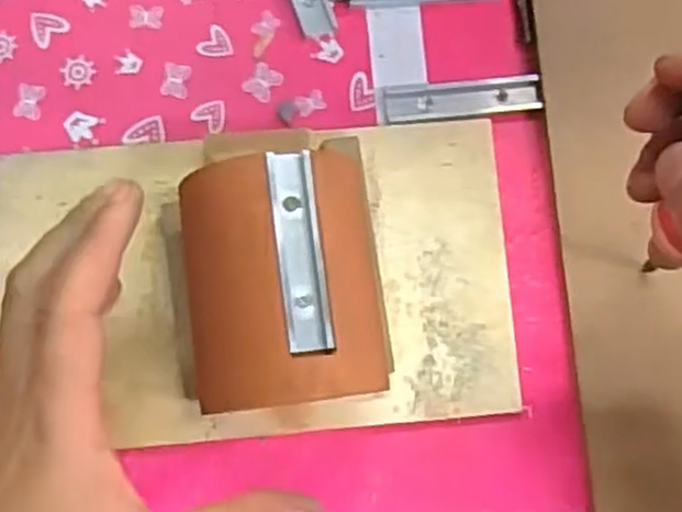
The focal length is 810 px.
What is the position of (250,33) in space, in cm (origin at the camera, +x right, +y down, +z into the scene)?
(-4.7, -11.4, 41.3)

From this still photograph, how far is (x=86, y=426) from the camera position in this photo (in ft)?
0.883

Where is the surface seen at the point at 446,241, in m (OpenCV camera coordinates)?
(0.051, -0.007, 0.399)

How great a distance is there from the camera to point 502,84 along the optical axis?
41.5cm

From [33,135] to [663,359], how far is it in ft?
1.059

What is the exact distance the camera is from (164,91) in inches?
15.98

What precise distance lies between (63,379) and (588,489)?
9.85 inches

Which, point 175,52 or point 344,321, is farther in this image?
point 175,52

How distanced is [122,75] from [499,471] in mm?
270

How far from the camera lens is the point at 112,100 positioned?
40.3 cm

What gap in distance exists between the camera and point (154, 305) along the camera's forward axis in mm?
380

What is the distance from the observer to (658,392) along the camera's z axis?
0.385 metres

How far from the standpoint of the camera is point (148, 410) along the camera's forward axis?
1.217 feet

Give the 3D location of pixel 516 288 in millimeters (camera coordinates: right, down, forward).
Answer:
(86, 16, 402)

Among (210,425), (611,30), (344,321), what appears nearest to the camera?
(344,321)

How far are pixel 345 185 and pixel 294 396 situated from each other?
89 mm

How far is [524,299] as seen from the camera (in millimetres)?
402

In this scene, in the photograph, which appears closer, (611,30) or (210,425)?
(210,425)

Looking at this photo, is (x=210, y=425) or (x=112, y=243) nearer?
(x=112, y=243)

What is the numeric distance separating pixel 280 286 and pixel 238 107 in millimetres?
134

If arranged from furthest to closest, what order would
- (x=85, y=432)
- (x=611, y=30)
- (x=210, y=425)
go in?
(x=611, y=30) > (x=210, y=425) > (x=85, y=432)

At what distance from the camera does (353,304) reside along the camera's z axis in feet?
1.063

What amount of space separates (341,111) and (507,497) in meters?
0.205
